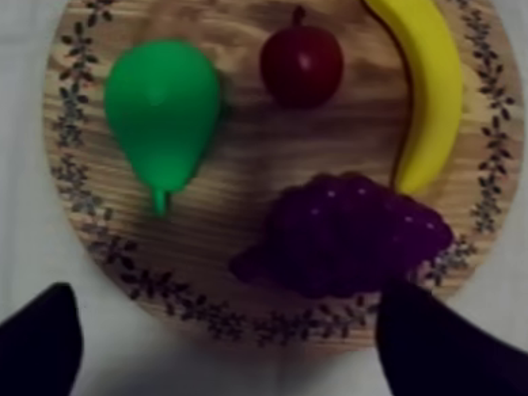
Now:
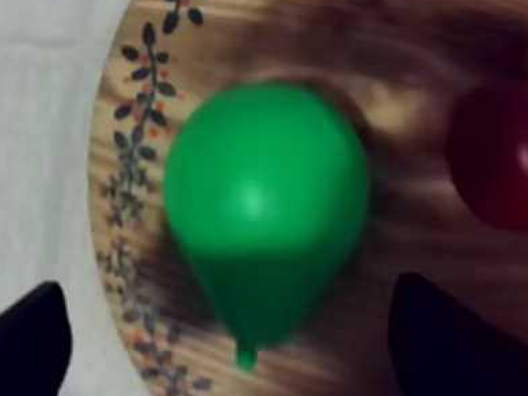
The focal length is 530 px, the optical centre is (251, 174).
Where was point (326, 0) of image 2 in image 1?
[184, 2]
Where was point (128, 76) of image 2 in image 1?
[66, 53]
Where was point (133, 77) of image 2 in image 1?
[70, 54]
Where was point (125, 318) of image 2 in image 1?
[73, 209]
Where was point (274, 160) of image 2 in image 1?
[172, 70]
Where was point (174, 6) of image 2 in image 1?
[93, 10]
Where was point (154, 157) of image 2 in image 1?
[87, 101]
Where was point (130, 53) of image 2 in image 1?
[67, 40]
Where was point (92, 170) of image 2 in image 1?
[46, 113]
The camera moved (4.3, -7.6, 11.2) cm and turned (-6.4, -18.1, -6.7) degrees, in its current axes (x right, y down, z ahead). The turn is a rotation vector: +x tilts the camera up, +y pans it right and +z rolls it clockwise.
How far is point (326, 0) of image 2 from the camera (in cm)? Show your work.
In image 1: (184, 2)
Lens distortion: too large to triangulate
Estimated depth ≈ 18.0 cm
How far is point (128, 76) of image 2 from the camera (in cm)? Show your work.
In image 1: (66, 53)
Lens distortion: too large to triangulate
Estimated depth ≈ 19.3 cm
